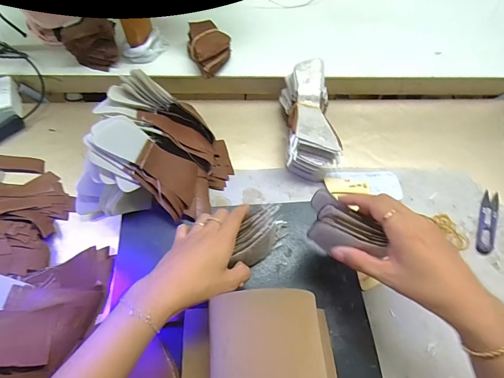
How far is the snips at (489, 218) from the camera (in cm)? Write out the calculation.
Endpoints: (494, 193), (485, 254)
Physical span ~ 8.6 cm
Span in the image = sqrt((494 - 485)**2 + (254 - 193)**2) = 62 px
Focal length ~ 330 px
Distance from the camera = focal length * physical span / span in the image = 330 * 8.6 / 62 = 45.8 cm
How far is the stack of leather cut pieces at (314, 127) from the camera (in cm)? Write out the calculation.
Endpoints: (304, 61), (317, 181)
Physical span ~ 18.2 cm
Span in the image = sqrt((317 - 304)**2 + (181 - 61)**2) = 121 px
Distance from the camera = focal length * physical span / span in the image = 330 * 18.2 / 121 = 49.6 cm
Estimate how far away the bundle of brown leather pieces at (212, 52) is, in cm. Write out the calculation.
Endpoints: (208, 19), (208, 78)
Physical span ~ 9.8 cm
Span in the image = 78 - 19 = 59 px
Distance from the camera = focal length * physical span / span in the image = 330 * 9.8 / 59 = 54.8 cm
